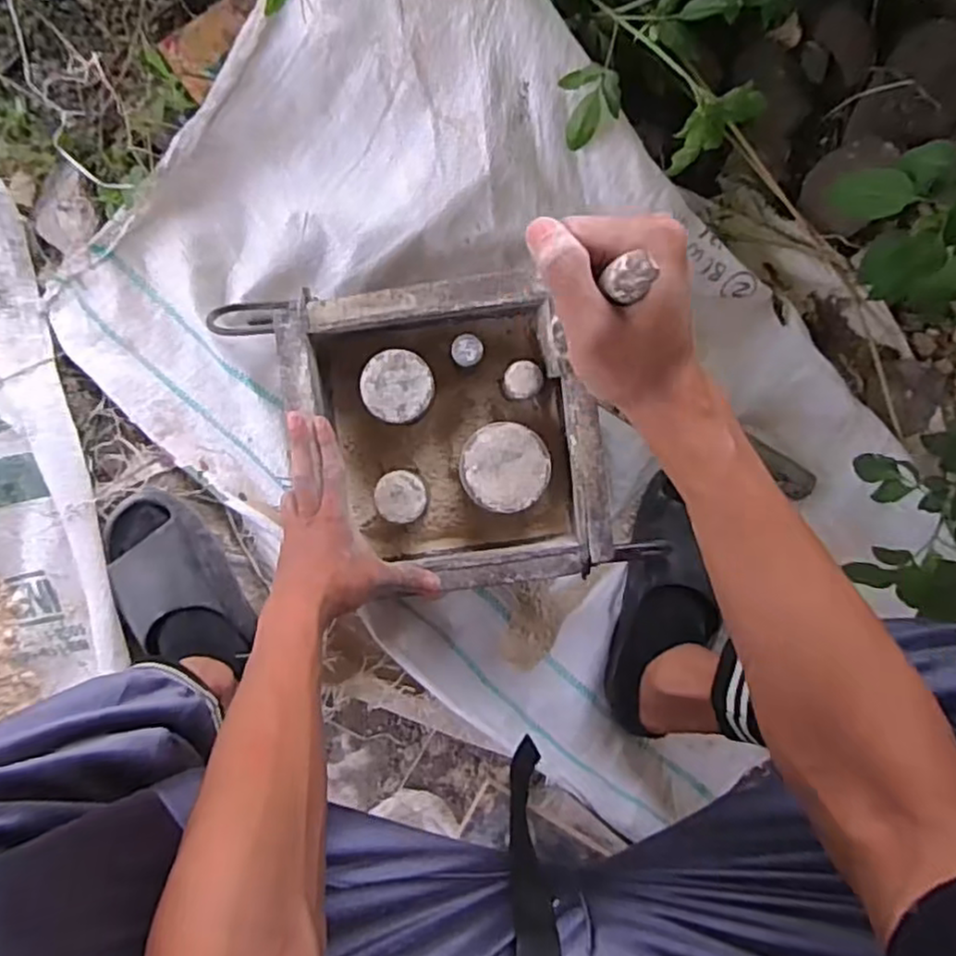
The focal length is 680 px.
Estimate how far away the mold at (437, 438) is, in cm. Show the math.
Edges: (209, 314), (634, 551)
Real span ≈ 41.5 cm
Span in the image = √((634 − 209)² + (551 − 314)²) = 487 px
Depth = focal length × real span ÷ span in the image = 680 × 41.5 ÷ 487 = 57.9 cm
